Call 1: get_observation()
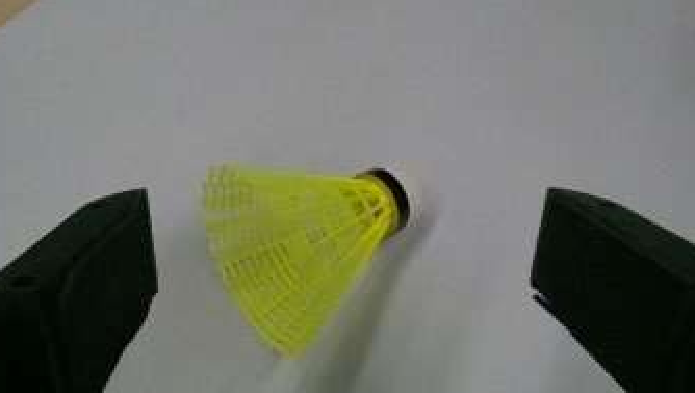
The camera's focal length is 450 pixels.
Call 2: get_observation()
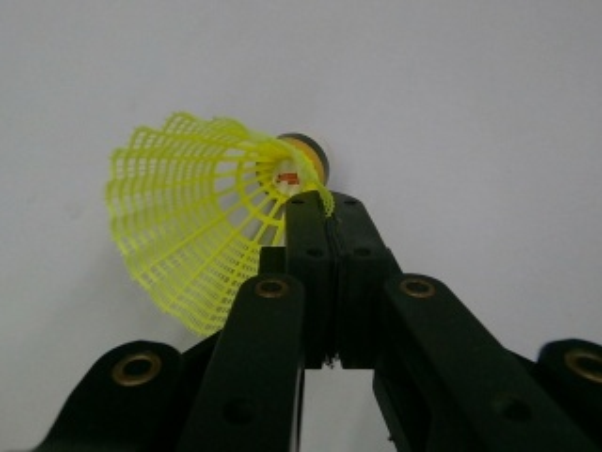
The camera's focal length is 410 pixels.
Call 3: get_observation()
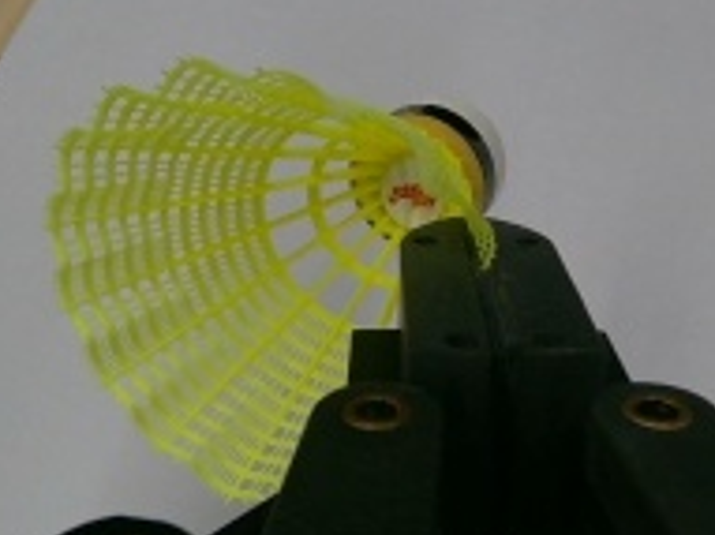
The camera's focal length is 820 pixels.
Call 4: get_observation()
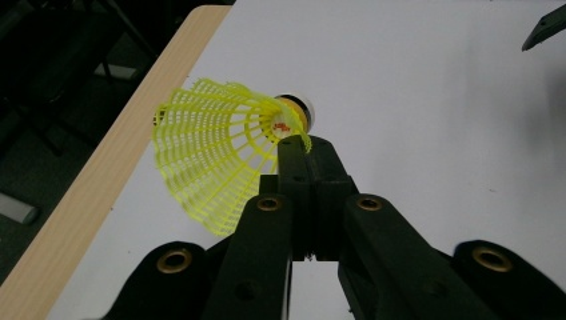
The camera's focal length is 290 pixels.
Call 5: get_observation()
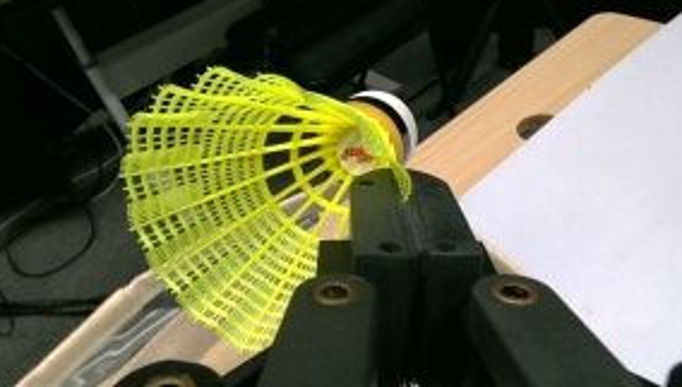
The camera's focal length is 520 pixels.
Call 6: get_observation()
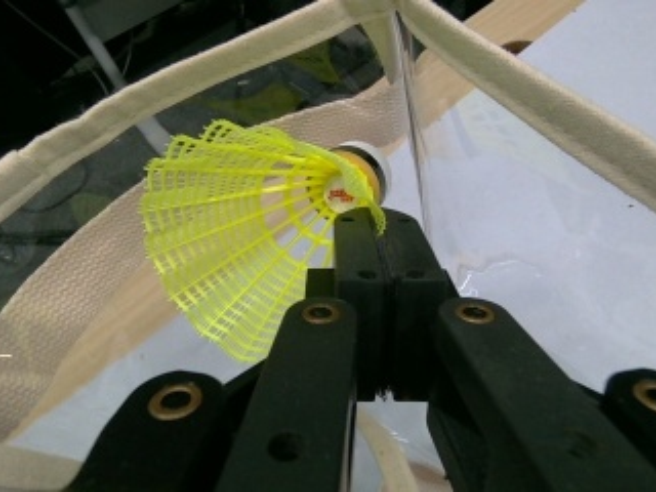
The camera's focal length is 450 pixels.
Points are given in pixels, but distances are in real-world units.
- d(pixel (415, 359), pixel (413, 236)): 34 mm
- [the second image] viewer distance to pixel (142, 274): 133 mm
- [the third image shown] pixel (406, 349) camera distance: 87 mm
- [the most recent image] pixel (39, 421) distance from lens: 287 mm
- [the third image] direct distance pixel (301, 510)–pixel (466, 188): 79 mm
